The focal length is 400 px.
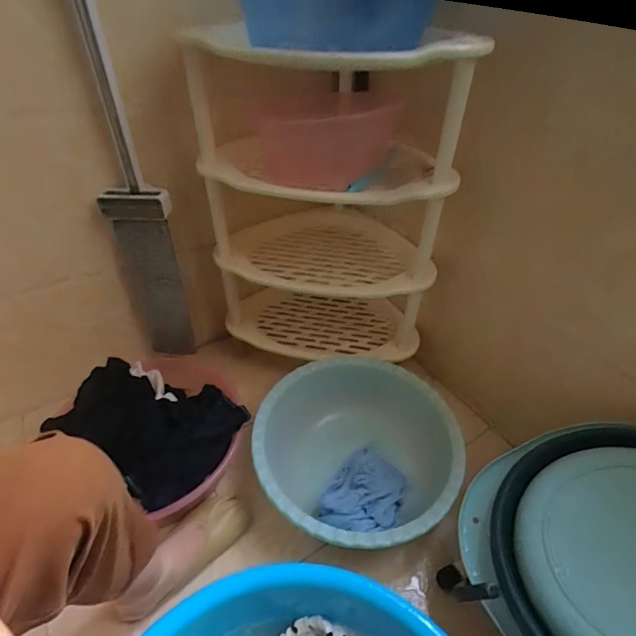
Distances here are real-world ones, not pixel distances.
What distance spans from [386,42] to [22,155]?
0.673m

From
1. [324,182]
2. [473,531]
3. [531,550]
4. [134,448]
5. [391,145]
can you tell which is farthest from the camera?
[324,182]

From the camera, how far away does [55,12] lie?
56.4cm

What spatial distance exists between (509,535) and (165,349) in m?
0.774

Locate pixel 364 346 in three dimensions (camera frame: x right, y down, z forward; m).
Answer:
(0.115, 0.070, 0.996)

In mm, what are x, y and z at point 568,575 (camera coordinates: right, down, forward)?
(308, 317, 494)

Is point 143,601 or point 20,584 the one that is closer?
point 20,584

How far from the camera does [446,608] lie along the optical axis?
642mm

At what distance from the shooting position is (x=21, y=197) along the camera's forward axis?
2.219ft

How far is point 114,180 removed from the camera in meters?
0.732

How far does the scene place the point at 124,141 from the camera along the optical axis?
0.692 metres

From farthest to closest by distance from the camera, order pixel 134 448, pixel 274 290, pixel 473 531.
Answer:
pixel 274 290 → pixel 134 448 → pixel 473 531

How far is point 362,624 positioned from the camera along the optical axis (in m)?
0.540

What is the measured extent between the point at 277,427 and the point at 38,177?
605mm

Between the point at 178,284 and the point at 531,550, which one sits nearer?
the point at 531,550

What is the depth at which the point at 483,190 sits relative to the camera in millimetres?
733

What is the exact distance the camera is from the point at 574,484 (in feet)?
1.806

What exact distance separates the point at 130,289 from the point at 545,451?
836 millimetres

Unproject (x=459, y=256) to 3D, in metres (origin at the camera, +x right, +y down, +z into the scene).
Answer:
(0.310, -0.134, 0.875)

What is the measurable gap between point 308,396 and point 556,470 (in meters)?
0.461

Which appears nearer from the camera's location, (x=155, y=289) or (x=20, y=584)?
(x=20, y=584)

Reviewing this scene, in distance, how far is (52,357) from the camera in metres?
0.890

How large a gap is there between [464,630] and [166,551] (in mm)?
478
